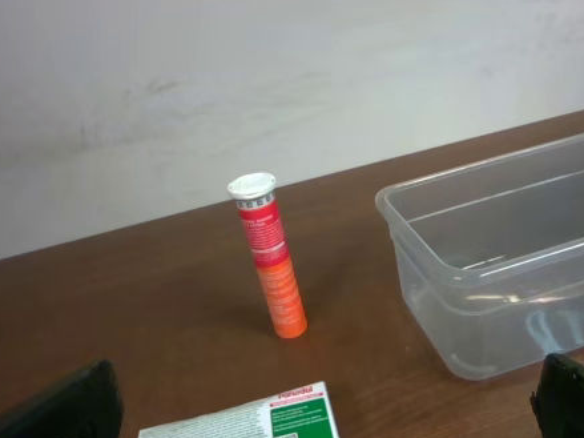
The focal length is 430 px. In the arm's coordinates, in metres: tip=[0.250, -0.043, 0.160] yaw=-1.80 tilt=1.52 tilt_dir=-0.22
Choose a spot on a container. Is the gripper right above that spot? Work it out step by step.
Container: at (527, 241)
Going straight down, the gripper lands: below the image
Gap right in the image ≈ 0.153 m
Gap up in the image ≈ 0.269 m
Image right, in the arm's axes = (cos(yaw), sin(yaw)) = (cos(-1.80), sin(-1.80)) = (-0.227, -0.974)
Image up, in the arm's axes = (-sin(yaw), cos(yaw)) = (0.974, -0.227)
Move = gap right · image right + gap up · image up = 0.153 · (-0.227, -0.974) + 0.269 · (0.974, -0.227) = (0.227, -0.210) m
Goal = tip + move = (0.250, -0.043) + (0.227, -0.210) = (0.477, -0.253) m
Length of the move = √(0.227² + (-0.210)²) = 0.309 m
Lined up (within 0.02 m)? 0.309 ≥ 0.02, so no
